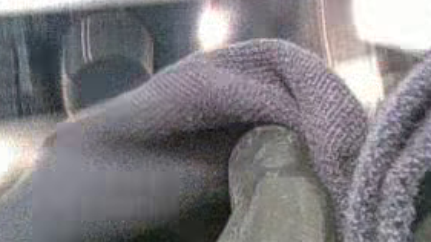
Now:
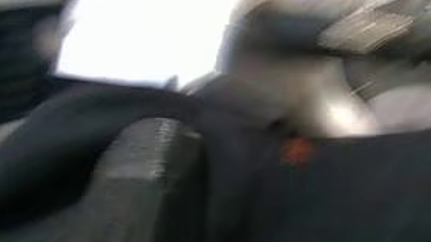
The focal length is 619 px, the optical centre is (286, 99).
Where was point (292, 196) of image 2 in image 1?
on the gripper
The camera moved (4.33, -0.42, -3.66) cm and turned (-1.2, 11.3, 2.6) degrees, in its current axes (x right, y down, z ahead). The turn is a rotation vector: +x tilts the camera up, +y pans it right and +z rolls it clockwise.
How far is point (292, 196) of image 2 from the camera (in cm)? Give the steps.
Match in image 1: it moves with the camera, so can't triangulate
Estimated depth ≈ 9.8 cm
